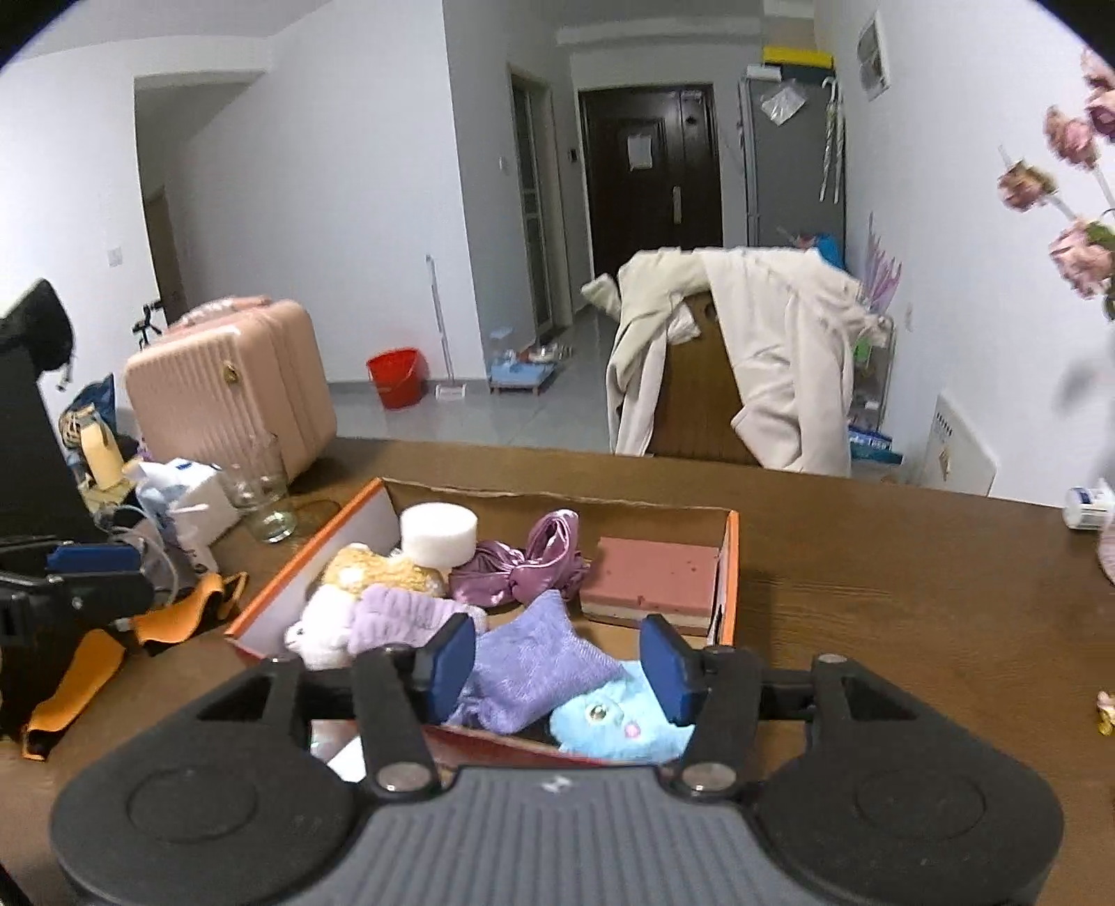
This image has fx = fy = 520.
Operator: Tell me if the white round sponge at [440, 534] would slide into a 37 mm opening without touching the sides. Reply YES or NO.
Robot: NO
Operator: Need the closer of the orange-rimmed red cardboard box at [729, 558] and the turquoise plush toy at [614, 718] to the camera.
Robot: the turquoise plush toy
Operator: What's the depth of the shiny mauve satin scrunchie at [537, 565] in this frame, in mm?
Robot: about 380 mm
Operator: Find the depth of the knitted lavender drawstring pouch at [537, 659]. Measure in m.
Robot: about 0.311 m
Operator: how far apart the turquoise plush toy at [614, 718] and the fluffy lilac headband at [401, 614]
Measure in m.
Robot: about 0.168 m
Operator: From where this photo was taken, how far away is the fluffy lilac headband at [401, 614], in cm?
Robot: about 34.9 cm
